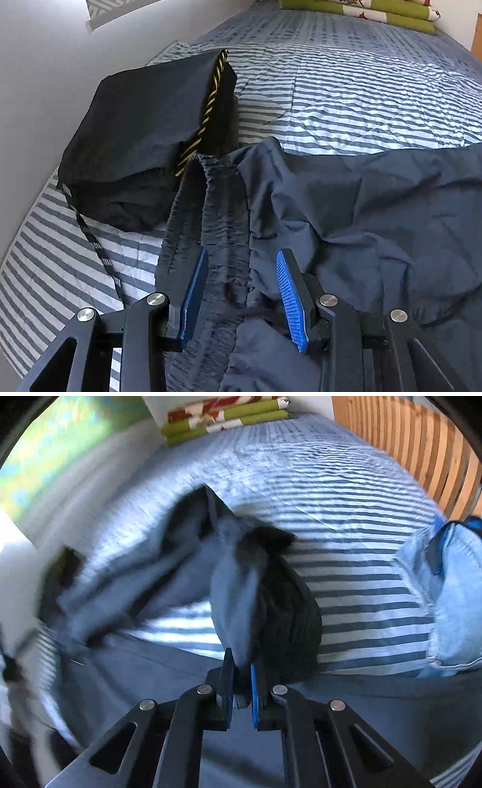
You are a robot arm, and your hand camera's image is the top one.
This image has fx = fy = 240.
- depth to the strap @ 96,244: 0.25 m
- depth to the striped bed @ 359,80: 0.43 m
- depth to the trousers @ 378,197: 0.21 m
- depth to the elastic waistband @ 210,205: 0.22 m
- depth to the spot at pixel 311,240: 0.20 m
